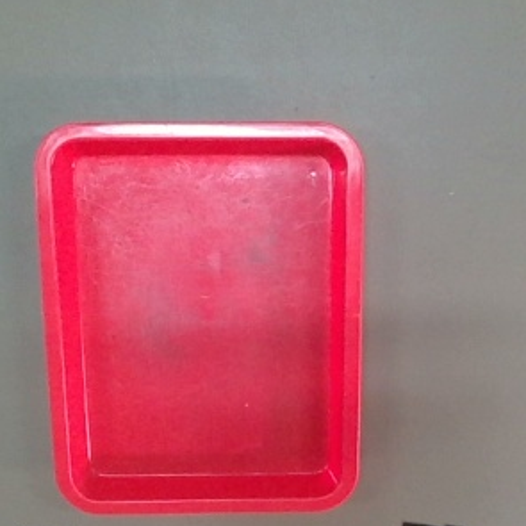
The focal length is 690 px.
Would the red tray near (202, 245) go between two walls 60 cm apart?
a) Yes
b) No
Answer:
a
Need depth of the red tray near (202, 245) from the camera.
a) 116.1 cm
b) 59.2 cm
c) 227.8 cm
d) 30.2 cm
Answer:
b
